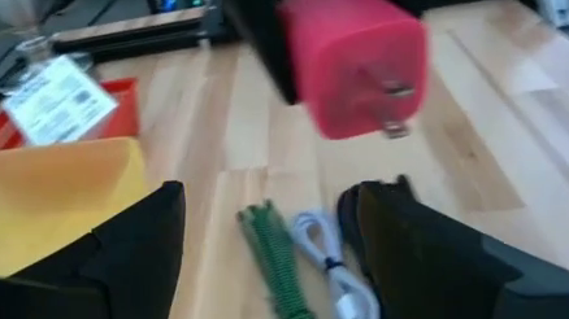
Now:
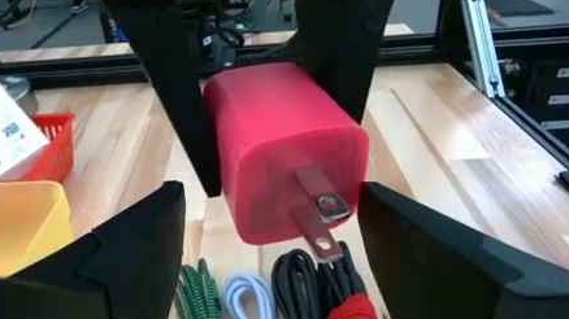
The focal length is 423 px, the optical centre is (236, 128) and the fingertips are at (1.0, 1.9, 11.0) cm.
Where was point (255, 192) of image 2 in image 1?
[330, 89]
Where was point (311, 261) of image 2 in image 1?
[377, 185]
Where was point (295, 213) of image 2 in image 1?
[367, 106]
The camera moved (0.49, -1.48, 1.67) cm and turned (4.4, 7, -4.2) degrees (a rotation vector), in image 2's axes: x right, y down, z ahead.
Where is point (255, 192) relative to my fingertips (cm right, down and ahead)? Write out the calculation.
Same point in image 1: (330, 89)
Lens distortion: small
With the camera's turn undone = (330, 89) rotated by (-4.4, -7, 4.2) degrees = (278, 127)
Parallax in y = 127 - 192 = -65 px
Pixels from centre = 127 - 128 = -1 px
Depth = (focal length * move down - pixels from centre * move ahead) / parallax = (423 * (-1.48) - (-1) * 1.67) / (-65) = (-626.04 - (-1.67)) / (-65) = -624.37 / (-65) = 9.6 cm
Right of the camera = (x - centre x) * depth / focal length = (255 - 236) * 9.6 / 423 = 0.4 cm
Down from the camera = (y - centre y) * depth / focal length = (192 - 128) * 9.6 / 423 = 1.5 cm
From the fingertips = (right, down, depth) - fingertips = (0.4, 1.5, 9.6) - (1.0, 1.9, 11.0) = (-0.6, -0.4, -1.4) cm
Between the fingers? yes
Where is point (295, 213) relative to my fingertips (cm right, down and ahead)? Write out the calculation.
Same point in image 1: (367, 106)
Lens distortion: small
With the camera's turn undone = (367, 106) rotated by (-4.4, -7, 4.2) degrees = (312, 146)
Parallax in y = 146 - 213 = -67 px
Pixels from centre = 146 - 128 = 18 px
Depth = (focal length * move down - pixels from centre * move ahead) / parallax = (423 * (-1.48) - 18 * 1.67) / (-67) = (-626.04 - 30.06) / (-67) = -656.1 / (-67) = 9.8 cm
Right of the camera = (x - centre x) * depth / focal length = (295 - 236) * 9.8 / 423 = 1.4 cm
Down from the camera = (y - centre y) * depth / focal length = (213 - 128) * 9.8 / 423 = 2.0 cm
From the fingertips = (right, down, depth) - fingertips = (1.4, 2.0, 9.8) - (1.0, 1.9, 11.0) = (0.4, 0.1, -1.2) cm
Between the fingers? yes
